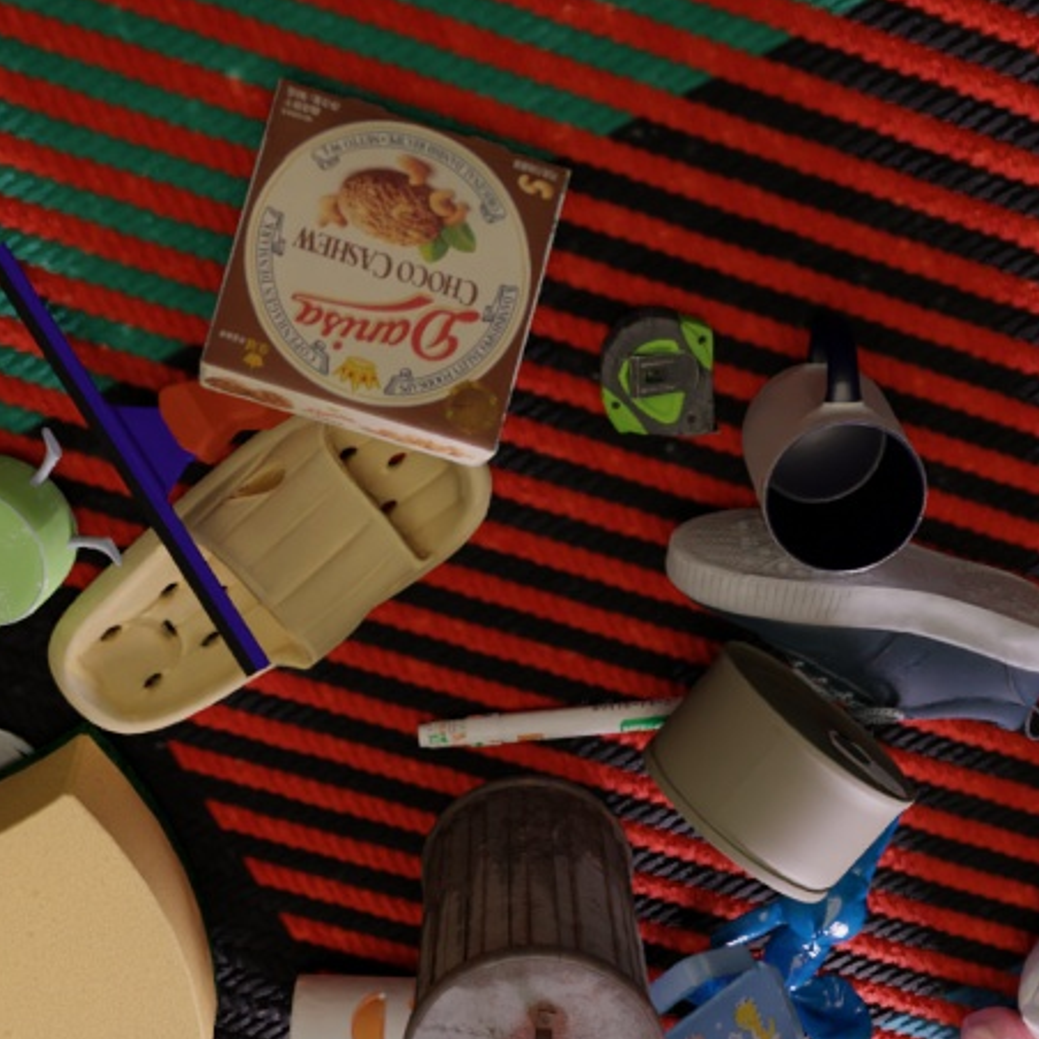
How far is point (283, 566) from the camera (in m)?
1.041
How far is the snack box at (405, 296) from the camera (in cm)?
99.8
